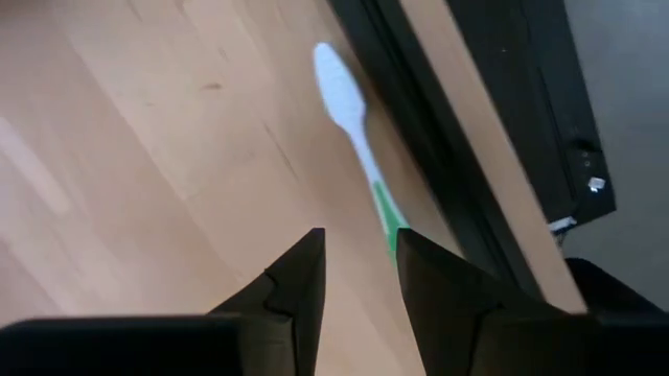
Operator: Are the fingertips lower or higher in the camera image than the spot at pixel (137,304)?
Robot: Higher.
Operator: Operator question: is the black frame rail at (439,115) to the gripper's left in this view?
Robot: Nope.
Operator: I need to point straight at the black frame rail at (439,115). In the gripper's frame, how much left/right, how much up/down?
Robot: Right 2.8 centimeters, up 3.6 centimeters.
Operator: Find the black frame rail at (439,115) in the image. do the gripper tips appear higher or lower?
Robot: Lower.
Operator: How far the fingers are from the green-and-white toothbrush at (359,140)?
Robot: 4.6 centimeters.
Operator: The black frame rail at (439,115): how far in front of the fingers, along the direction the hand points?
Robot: 2.8 centimeters.
